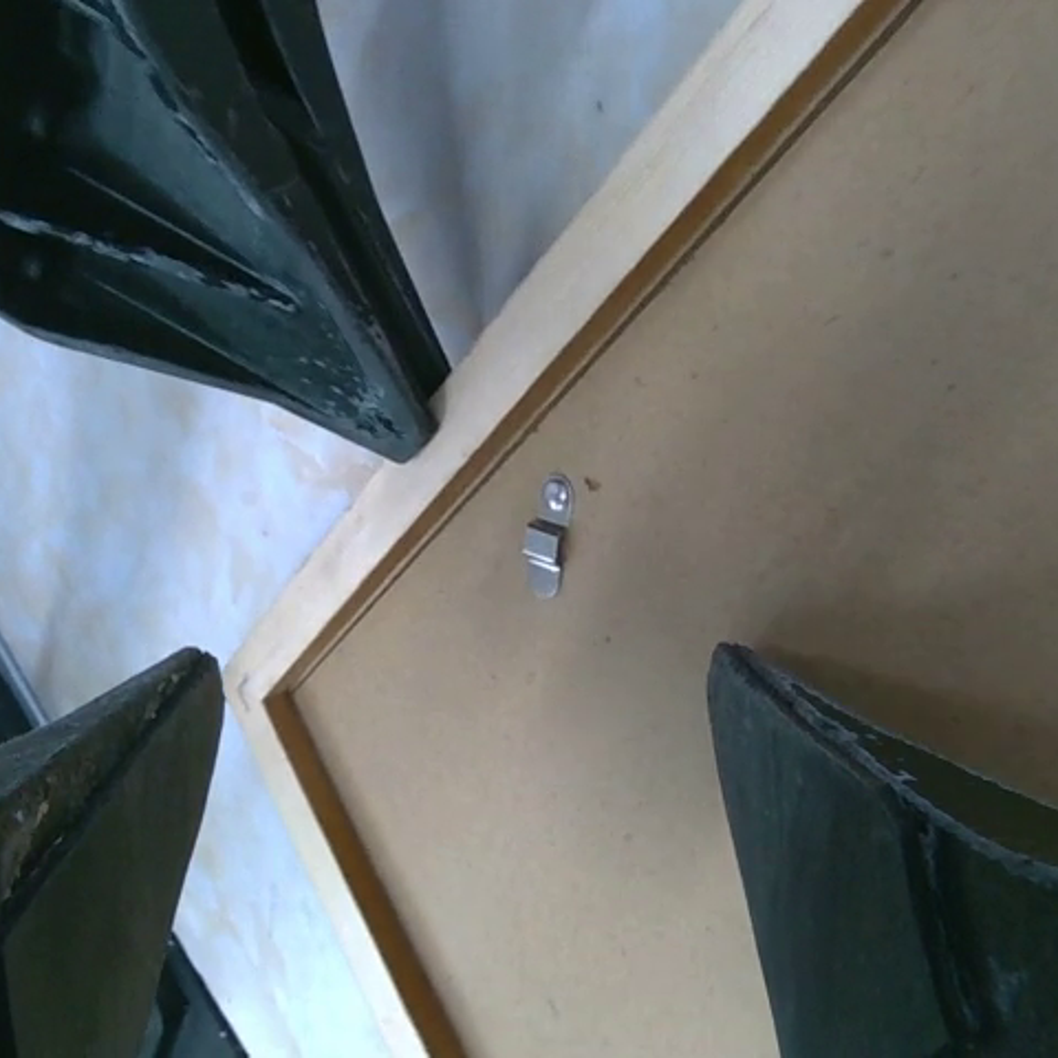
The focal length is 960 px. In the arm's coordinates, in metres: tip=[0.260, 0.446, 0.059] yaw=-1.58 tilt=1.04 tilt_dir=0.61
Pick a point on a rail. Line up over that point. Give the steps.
Rail: at (527, 355)
Spot straight below the gripper: (594, 637)
Gap right in the picture ~ -0.004 m
Gap up in the picture ~ 0.050 m
Picture right, in the arm's axes = (cos(yaw), sin(yaw)) = (cos(-1.58), sin(-1.58)) = (-0.009, -1.000)
Picture up, in the arm's axes = (-sin(yaw), cos(yaw)) = (1.000, -0.009)
Move = gap right * picture right + gap up * picture up = -0.004 * (-0.009, -1.000) + 0.050 * (1.000, -0.009) = (0.050, 0.004) m
Goal = tip + move = (0.260, 0.446) + (0.050, 0.004) = (0.310, 0.450) m
Distance to move = sqrt(0.050**2 + 0.004**2) = 0.050 m
Lined up before the move (within 0.02 m)? 0.050 >= 0.02, so no
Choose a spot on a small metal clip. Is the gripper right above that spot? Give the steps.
Small metal clip: at (547, 536)
Spot straight below the gripper: (594, 637)
Gap right in the picture ~ -0.008 m
Gap up in the picture ~ 0.018 m
Picture right, in the arm's axes = (cos(yaw), sin(yaw)) = (cos(-1.58), sin(-1.58)) = (-0.009, -1.000)
Picture up, in the arm's axes = (-sin(yaw), cos(yaw)) = (1.000, -0.009)
Move = gap right * picture right + gap up * picture up = -0.008 * (-0.009, -1.000) + 0.018 * (1.000, -0.009) = (0.018, 0.008) m
Goal = tip + move = (0.260, 0.446) + (0.018, 0.008) = (0.278, 0.454) m
Distance to move = sqrt(0.018**2 + 0.008**2) = 0.01970 m
Lined up (within 0.02 m)? 0.01970 < 0.02, so yes
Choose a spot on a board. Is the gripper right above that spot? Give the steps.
Board: at (990, 400)
Spot straight below the gripper: (594, 637)
Gap right in the picture ~ 0.066 m
Gap up in the picture ~ 0.041 m
Picture right, in the arm's axes = (cos(yaw), sin(yaw)) = (cos(-1.58), sin(-1.58)) = (-0.009, -1.000)
Picture up, in the arm's axes = (-sin(yaw), cos(yaw)) = (1.000, -0.009)
Move = gap right * picture right + gap up * picture up = 0.066 * (-0.009, -1.000) + 0.041 * (1.000, -0.009) = (0.040, -0.066) m
Goal = tip + move = (0.260, 0.446) + (0.040, -0.066) = (0.300, 0.380) m
Distance to move = sqrt(0.040**2 + (-0.066)**2) = 0.077 m
Lined up (within 0.02 m)? 0.077 >= 0.02, so no
